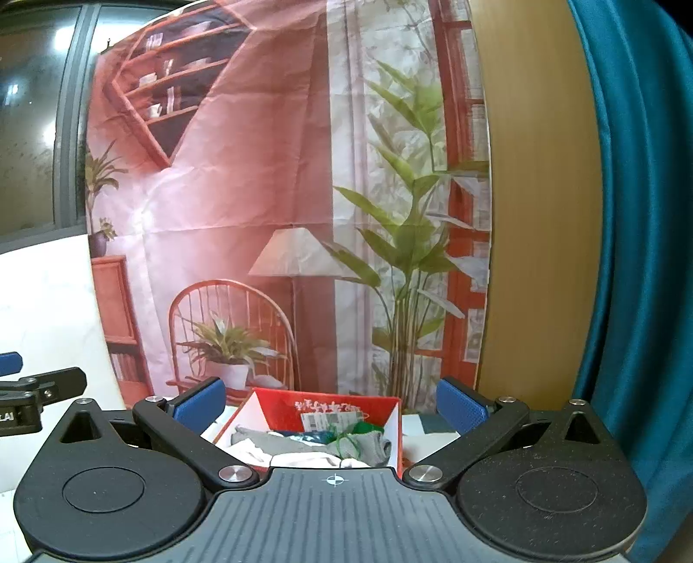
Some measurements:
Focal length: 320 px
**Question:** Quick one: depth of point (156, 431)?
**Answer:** around 2.7 in

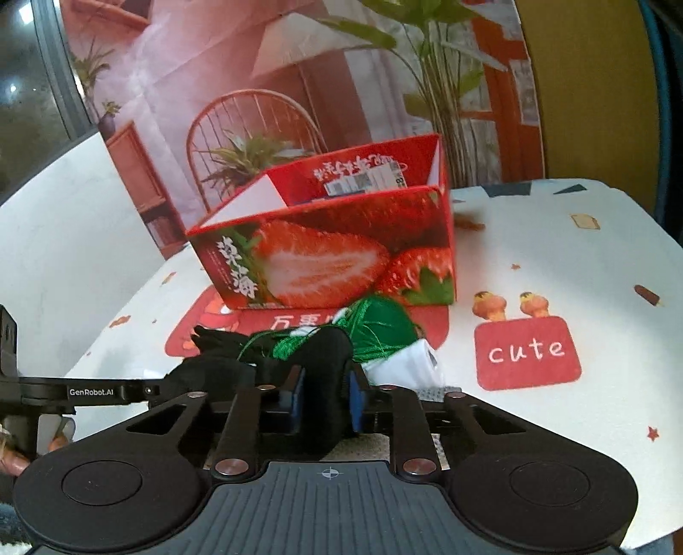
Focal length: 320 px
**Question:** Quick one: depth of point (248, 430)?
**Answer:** around 2.8 in

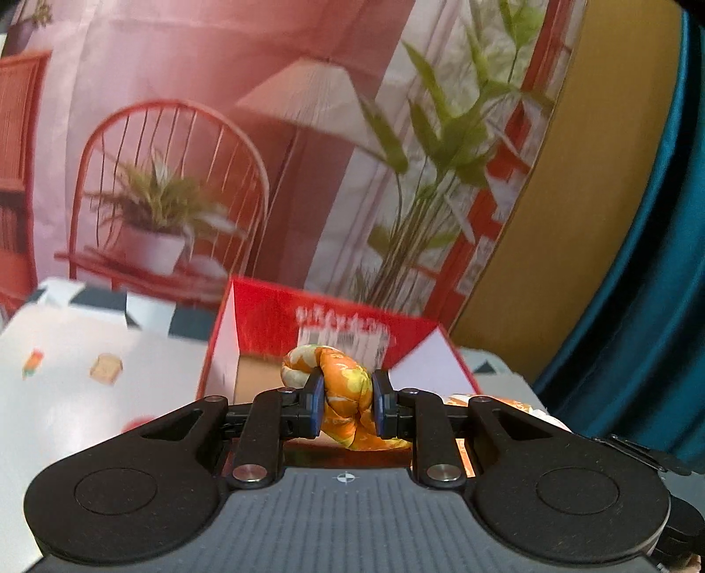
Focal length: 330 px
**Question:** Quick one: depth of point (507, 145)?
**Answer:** around 23.0 in

